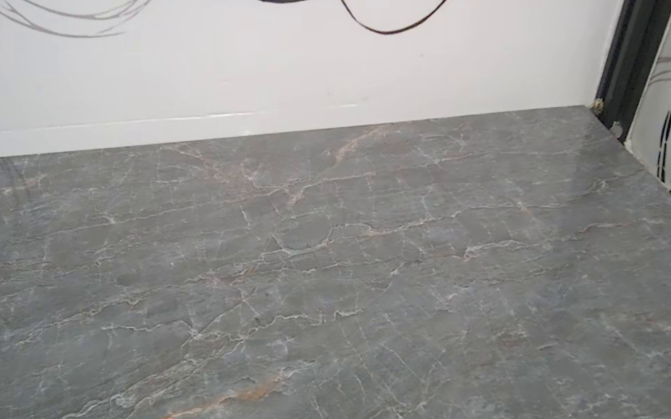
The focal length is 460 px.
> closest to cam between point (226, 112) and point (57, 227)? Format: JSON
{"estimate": "point (57, 227)"}
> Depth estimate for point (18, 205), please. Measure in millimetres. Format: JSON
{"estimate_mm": 389}
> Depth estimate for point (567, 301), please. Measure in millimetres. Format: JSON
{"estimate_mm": 258}
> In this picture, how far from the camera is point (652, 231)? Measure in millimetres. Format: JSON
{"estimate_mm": 303}
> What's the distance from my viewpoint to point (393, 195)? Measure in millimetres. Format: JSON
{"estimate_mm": 358}
